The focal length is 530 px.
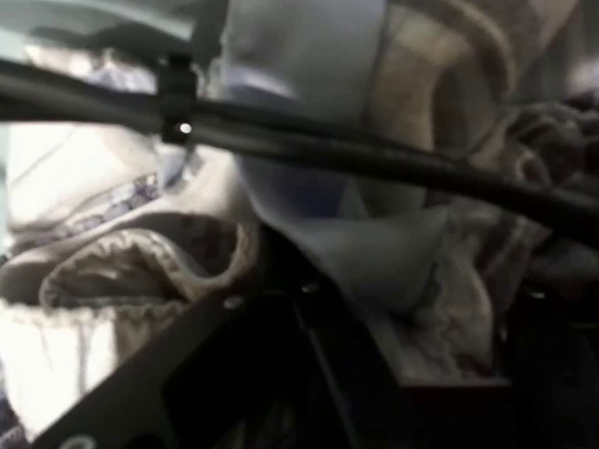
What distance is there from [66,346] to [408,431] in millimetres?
78

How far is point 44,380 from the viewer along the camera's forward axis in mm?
119

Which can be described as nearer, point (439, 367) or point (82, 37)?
point (439, 367)

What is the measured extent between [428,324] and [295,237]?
34 mm

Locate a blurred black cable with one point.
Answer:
[302,143]

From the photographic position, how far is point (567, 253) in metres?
0.13

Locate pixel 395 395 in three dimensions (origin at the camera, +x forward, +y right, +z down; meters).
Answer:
(0.085, 0.015, 0.027)

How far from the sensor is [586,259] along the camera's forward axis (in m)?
0.13

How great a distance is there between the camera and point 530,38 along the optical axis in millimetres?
116

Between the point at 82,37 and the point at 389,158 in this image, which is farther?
the point at 82,37

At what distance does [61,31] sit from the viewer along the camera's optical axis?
0.424ft

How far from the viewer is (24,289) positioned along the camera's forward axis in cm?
12.6

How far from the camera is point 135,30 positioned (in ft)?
0.43

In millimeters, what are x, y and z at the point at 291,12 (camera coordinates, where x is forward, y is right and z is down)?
(113, -2, -46)

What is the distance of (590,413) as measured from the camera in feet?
0.27

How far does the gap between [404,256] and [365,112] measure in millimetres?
34

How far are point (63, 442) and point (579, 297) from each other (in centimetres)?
11.3
